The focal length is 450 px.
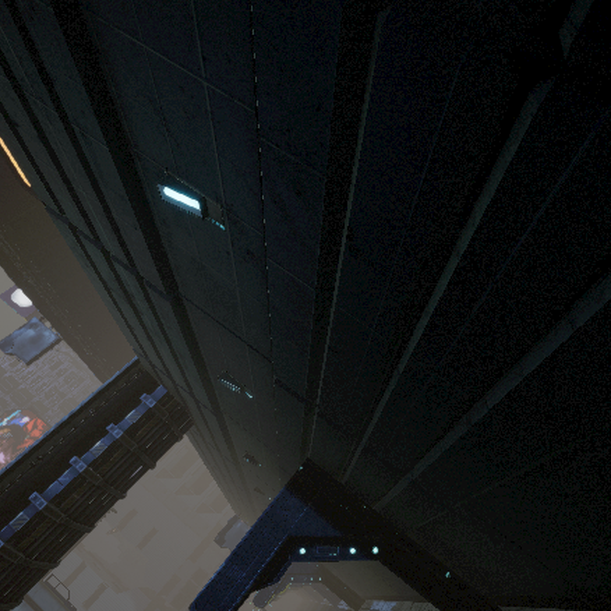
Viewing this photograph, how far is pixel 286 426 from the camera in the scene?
9.19m

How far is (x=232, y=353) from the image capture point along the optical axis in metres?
8.97

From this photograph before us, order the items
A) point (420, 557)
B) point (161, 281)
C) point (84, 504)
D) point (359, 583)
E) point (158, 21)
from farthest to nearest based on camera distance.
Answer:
point (359, 583) → point (84, 504) → point (420, 557) → point (161, 281) → point (158, 21)

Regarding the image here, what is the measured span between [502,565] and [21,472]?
13851 millimetres

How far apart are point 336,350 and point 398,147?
2954mm

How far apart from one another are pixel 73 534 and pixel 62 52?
48.7 ft

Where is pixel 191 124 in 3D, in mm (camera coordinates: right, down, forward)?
(-1094, -1766, 4708)

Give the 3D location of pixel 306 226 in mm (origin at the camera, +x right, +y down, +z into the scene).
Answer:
(26, -703, 4145)

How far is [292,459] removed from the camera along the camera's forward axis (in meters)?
11.0

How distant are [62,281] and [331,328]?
25.2m

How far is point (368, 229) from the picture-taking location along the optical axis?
11.8ft

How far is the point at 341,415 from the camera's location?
265 inches

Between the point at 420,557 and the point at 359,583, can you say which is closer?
the point at 420,557

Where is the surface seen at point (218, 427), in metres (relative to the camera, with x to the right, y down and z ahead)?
(-2.77, 4.01, 14.65)

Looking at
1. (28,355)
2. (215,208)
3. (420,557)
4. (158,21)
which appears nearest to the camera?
(158,21)

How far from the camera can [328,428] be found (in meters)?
7.58

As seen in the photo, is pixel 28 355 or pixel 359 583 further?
pixel 28 355

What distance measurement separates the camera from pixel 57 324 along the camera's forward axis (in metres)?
28.9

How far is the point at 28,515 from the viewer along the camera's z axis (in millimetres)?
13388

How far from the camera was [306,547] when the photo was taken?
29.2ft

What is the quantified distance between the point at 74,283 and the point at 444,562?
24.9 metres

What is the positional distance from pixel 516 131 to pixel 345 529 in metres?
8.61

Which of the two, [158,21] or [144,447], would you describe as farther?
[144,447]
